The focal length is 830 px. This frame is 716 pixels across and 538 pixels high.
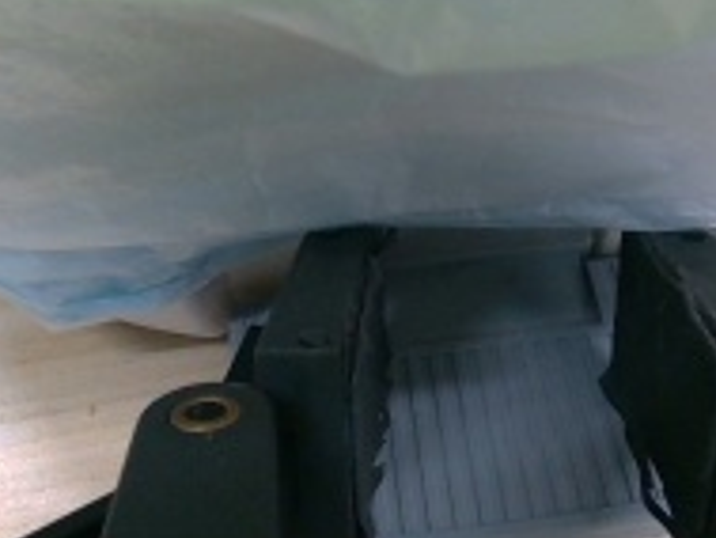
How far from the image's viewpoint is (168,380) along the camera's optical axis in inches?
4.74

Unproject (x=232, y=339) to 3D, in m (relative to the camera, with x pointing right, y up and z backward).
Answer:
(-0.017, -0.010, -0.116)

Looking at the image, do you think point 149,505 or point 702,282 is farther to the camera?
point 702,282

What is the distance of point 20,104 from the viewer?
0.070 meters

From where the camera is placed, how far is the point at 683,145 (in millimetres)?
79

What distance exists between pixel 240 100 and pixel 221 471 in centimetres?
3.1

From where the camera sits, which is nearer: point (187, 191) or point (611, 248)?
point (187, 191)

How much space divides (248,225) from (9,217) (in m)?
0.023

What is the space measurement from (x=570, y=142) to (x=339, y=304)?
2.8 cm

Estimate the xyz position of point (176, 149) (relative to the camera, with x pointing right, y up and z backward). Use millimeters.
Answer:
(-17, 11, -77)

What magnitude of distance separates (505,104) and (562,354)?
0.136 feet

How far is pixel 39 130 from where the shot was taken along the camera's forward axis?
0.239ft

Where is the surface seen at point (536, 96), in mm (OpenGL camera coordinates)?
(16, 16, -73)

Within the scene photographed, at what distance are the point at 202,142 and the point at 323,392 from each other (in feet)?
0.083

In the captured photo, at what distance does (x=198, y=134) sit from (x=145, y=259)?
0.082 feet

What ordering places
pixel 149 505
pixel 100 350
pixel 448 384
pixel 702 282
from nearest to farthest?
1. pixel 149 505
2. pixel 702 282
3. pixel 448 384
4. pixel 100 350

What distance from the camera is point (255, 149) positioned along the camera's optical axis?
0.078 meters

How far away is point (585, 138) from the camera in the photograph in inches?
3.08

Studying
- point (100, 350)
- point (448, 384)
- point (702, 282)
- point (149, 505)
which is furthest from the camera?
point (100, 350)

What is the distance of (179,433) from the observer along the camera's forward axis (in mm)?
67

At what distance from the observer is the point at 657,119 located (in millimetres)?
75

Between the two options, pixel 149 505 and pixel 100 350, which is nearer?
pixel 149 505

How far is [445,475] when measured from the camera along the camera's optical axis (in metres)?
0.096
